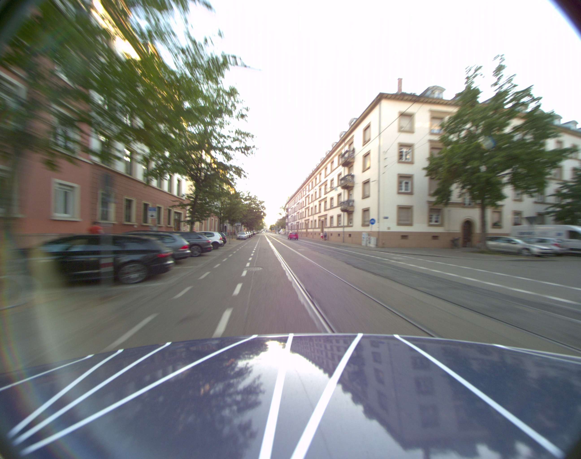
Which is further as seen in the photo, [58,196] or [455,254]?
[455,254]

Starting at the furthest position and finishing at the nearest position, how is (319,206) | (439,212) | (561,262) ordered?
(319,206), (439,212), (561,262)

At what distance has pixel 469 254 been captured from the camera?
15.9m

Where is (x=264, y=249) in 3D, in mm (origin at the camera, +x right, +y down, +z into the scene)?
(-2396, 1559, 18048)

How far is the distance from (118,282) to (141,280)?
517mm

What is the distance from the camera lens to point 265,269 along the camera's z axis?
8799 mm

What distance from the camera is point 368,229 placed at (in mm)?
22622

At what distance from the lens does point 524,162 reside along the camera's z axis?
1343cm

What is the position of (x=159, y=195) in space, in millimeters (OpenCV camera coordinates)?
(-12296, -3394, 19008)

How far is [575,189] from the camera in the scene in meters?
21.2

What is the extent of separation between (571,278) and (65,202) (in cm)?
2306

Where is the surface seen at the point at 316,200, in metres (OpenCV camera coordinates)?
(5.51, -7.07, 45.40)

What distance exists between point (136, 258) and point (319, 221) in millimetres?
38612

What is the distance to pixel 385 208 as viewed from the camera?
798 inches

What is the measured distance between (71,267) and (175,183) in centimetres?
1947

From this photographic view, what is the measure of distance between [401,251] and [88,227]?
864 inches

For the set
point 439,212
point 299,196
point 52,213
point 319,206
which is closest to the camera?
point 52,213

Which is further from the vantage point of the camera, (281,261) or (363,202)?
(363,202)

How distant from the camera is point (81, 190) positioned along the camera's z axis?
429 inches

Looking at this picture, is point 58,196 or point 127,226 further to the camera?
point 127,226

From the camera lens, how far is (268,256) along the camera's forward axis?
1312cm

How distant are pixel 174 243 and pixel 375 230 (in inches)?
727

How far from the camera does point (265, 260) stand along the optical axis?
11.4 m
